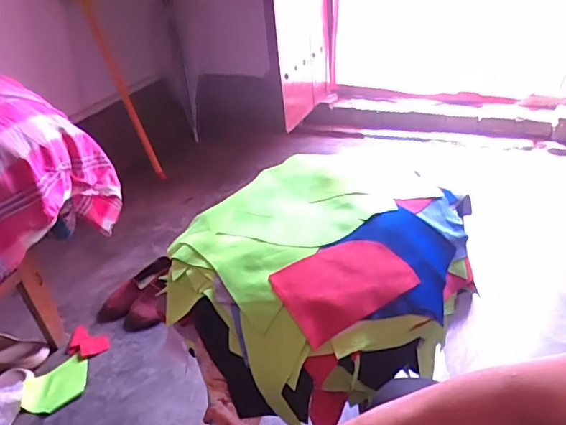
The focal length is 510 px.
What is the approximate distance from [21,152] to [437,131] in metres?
1.618

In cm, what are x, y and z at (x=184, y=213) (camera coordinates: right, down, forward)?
(-32.1, 0.4, 167.6)

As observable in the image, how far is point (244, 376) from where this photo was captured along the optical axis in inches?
21.33

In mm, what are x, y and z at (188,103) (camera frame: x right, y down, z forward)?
(-404, -468, 2192)

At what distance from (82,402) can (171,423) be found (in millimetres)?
204

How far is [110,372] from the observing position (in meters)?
1.103

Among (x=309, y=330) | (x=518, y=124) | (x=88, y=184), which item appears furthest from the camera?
(x=518, y=124)

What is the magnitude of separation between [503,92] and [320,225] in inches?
76.69

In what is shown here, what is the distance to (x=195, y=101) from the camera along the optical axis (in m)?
2.197

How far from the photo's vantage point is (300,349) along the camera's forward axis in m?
0.513

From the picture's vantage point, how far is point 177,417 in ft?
3.258

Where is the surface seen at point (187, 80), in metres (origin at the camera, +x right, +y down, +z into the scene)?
(-0.383, -0.533, 2.063)

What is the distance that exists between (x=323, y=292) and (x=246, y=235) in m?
0.124

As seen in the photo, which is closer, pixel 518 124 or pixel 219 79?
pixel 518 124

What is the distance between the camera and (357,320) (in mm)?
531

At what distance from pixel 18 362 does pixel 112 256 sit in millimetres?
465

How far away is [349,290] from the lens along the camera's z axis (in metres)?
0.539

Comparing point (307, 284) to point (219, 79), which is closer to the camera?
point (307, 284)

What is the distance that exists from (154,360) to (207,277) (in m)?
0.624

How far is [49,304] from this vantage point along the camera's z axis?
1.141m

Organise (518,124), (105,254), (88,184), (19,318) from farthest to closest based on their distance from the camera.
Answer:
(518,124) > (105,254) > (19,318) > (88,184)

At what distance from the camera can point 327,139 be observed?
2162 mm

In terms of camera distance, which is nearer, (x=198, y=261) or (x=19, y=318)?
(x=198, y=261)
